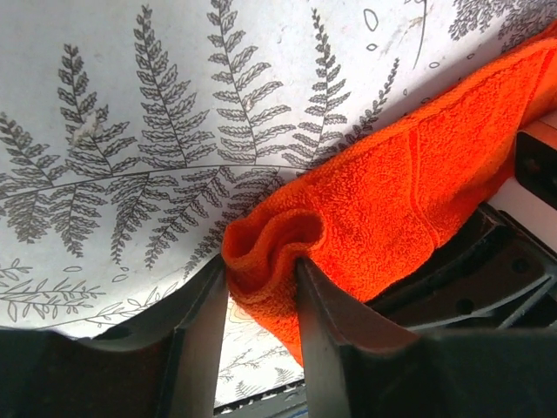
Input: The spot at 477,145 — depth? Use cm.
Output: ~17.5 centimetres
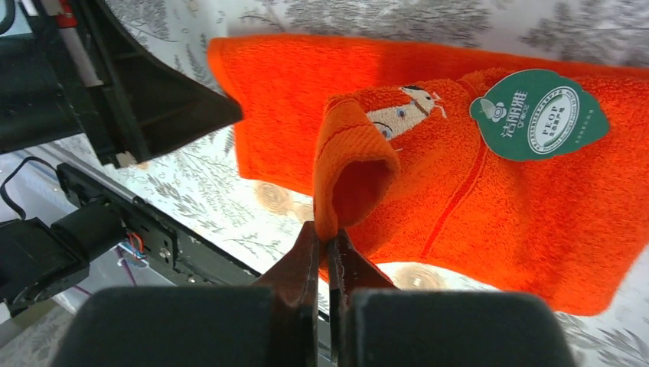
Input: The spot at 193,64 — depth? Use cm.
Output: ~26.5 centimetres
